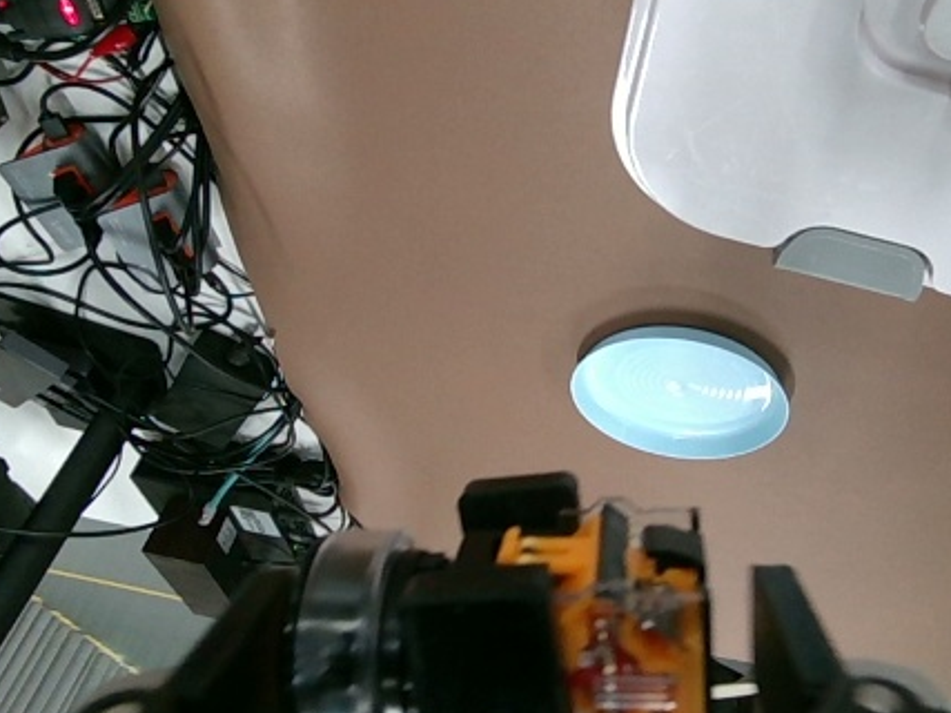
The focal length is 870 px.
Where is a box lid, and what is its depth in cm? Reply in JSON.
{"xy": [822, 32], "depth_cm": 29.6}
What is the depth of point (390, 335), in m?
0.77
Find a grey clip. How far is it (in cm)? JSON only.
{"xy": [849, 261], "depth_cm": 37.2}
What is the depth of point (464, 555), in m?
0.15
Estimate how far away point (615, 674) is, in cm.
13.1
